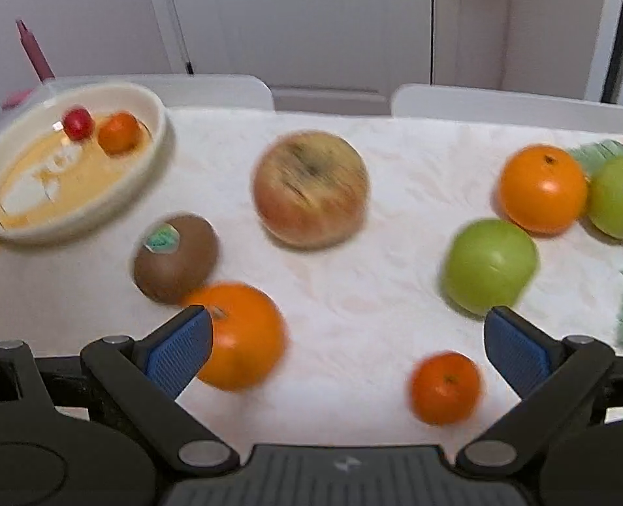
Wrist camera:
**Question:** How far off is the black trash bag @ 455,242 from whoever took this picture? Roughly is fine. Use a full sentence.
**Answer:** I don't see the black trash bag anywhere in the frame.

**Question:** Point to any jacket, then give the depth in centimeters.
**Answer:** I don't see the jacket anywhere in the frame.

**Question:** Point to a round green apple.
**Answer:** 491,264

**Question:** For my depth test, please say which of the point at 535,72 and the point at 359,375 is the farther object. Use a full sentence.
**Answer:** Comparing the point at 359,375 and the point at 535,72, the more distant object is the point at 535,72.

**Question:** How far is the point at 84,69 beyond the big blotchy red-yellow apple @ 311,188 as seen from the camera? Roughly is fine. Use a full sentence.
**Answer:** Subtracting the depth of the big blotchy red-yellow apple @ 311,188 from that of the point at 84,69 gives 81 cm.

**Question:** quick q: the point at 81,53 under 170 cm from the cam? Answer yes or no.
**Answer:** Yes.

**Question:** Give me the range from the camera to the large glossy orange @ 241,338. Roughly is fine. Use a full sentence.
**Answer:** The camera sees the large glossy orange @ 241,338 at a depth of 24 cm.

